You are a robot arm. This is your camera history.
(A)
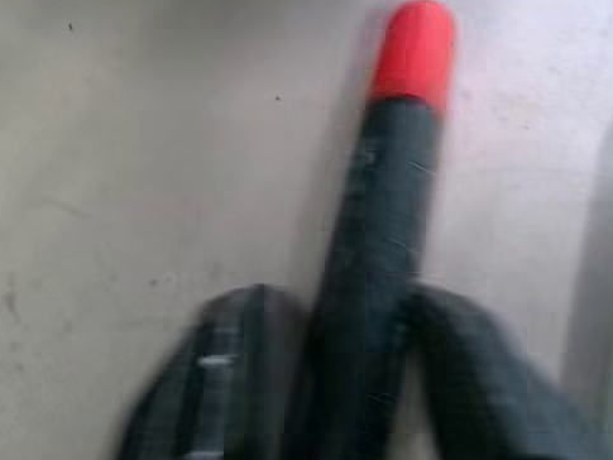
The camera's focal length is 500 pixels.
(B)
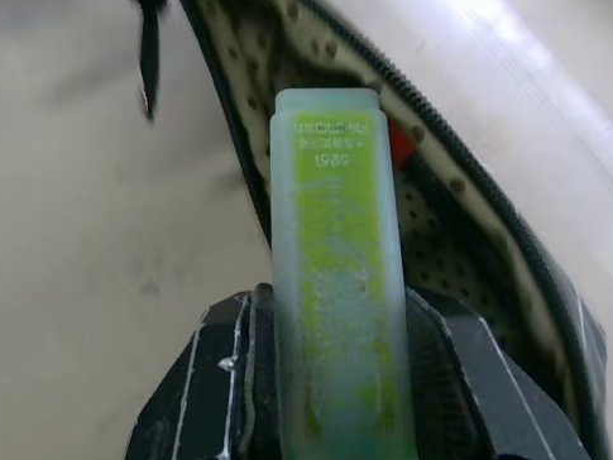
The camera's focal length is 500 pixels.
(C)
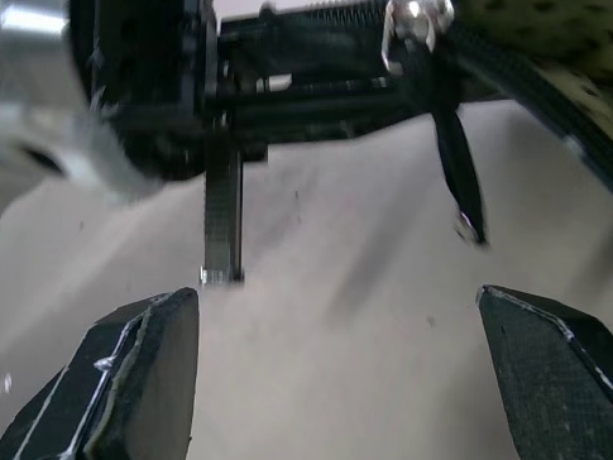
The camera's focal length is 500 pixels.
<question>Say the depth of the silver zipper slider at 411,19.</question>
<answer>0.104 metres</answer>
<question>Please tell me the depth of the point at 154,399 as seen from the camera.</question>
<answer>0.067 metres</answer>
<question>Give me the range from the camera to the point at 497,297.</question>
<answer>0.097 metres</answer>
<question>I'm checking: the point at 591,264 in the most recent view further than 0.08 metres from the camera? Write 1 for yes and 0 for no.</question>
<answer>1</answer>
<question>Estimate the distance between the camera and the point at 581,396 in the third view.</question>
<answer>0.068 metres</answer>
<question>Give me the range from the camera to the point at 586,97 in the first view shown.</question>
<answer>0.130 metres</answer>
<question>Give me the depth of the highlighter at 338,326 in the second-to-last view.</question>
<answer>0.088 metres</answer>
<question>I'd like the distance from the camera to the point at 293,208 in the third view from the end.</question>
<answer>0.113 metres</answer>
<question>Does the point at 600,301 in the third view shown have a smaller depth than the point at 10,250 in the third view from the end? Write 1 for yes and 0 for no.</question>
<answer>0</answer>
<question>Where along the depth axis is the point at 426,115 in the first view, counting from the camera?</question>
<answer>0.115 metres</answer>
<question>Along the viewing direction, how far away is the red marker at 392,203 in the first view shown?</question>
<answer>0.098 metres</answer>
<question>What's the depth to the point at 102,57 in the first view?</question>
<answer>0.124 metres</answer>
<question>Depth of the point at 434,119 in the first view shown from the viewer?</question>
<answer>0.116 metres</answer>
